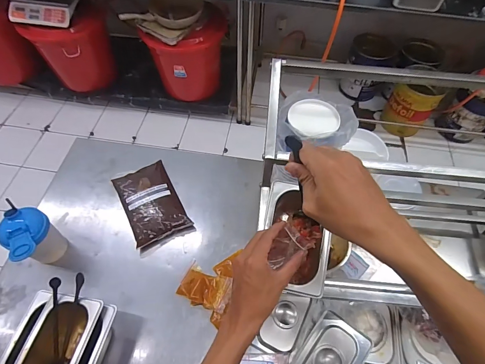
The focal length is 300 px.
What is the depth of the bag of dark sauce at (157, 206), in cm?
79.6
